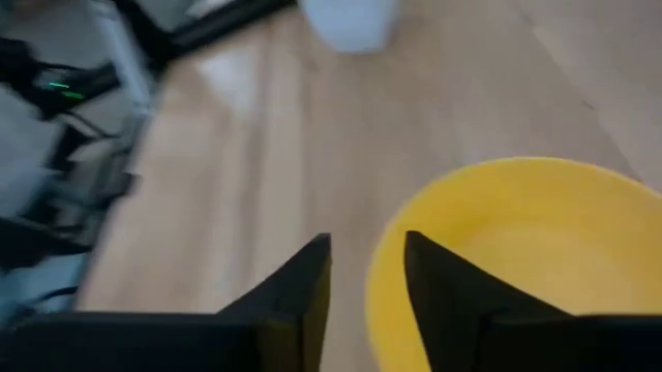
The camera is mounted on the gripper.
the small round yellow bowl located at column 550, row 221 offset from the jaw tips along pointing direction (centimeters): 6.2
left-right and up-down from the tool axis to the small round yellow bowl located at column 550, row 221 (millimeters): right: 104, down: 24
